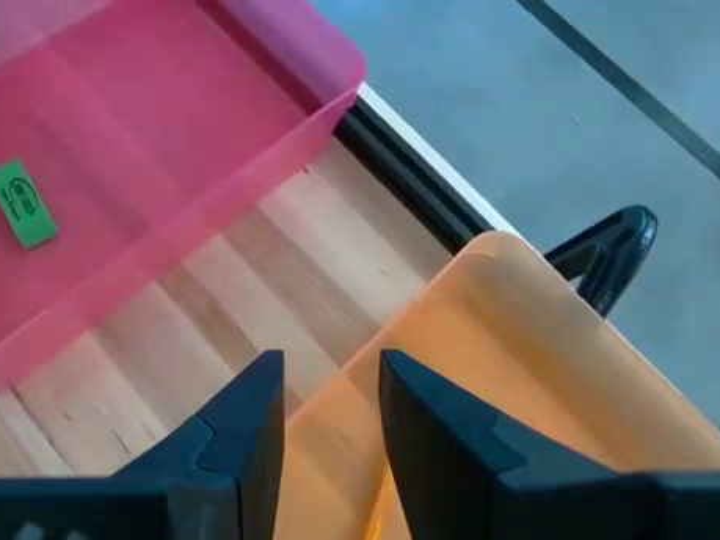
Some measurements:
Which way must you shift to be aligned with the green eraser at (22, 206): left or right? left
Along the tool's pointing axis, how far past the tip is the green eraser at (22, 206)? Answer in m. 0.174
